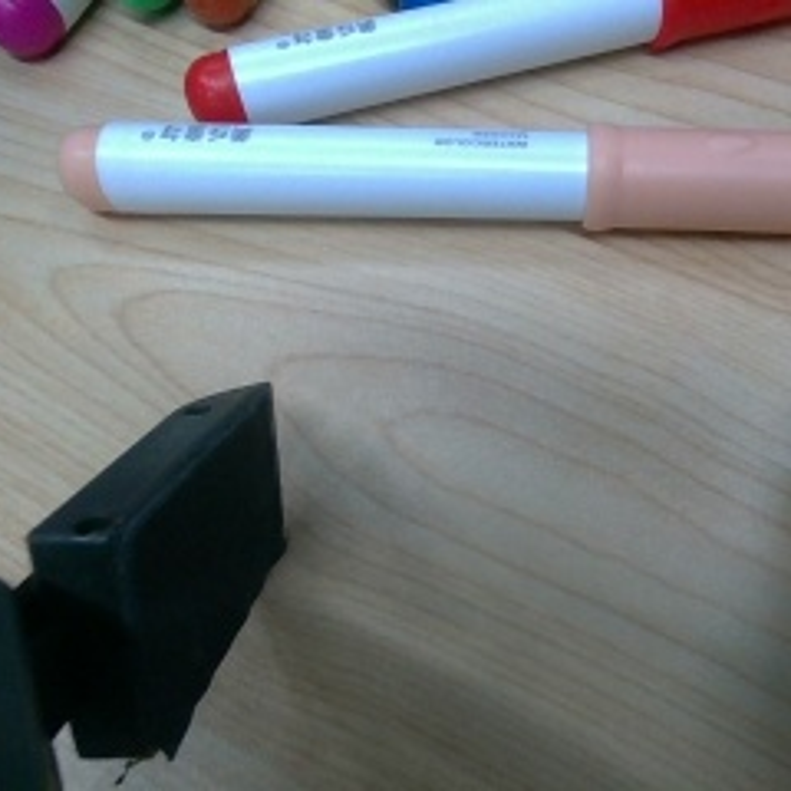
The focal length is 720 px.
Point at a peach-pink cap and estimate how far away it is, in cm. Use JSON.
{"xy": [677, 179], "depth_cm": 11.4}
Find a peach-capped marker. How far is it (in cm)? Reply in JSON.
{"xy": [608, 176], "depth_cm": 11.4}
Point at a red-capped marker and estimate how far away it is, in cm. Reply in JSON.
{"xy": [308, 74], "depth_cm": 12.8}
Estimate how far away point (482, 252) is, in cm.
12.5
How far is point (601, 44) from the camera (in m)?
0.140
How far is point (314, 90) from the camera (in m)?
0.130
